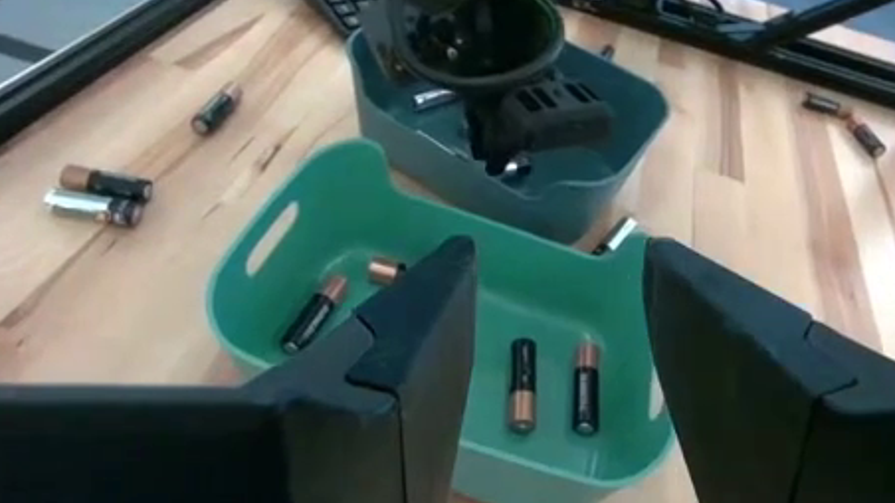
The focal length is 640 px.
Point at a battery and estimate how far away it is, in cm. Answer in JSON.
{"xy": [111, 210], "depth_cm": 36.4}
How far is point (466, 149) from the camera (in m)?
0.48
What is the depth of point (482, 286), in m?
0.38
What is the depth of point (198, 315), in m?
0.34
